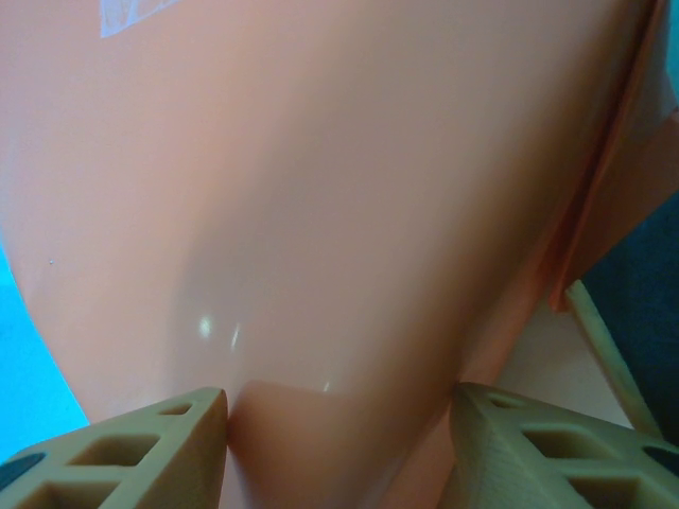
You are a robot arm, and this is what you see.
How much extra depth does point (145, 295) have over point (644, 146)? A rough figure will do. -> 3 cm
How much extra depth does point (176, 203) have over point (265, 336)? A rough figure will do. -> 3 cm
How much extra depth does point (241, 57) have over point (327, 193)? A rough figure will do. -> 2 cm
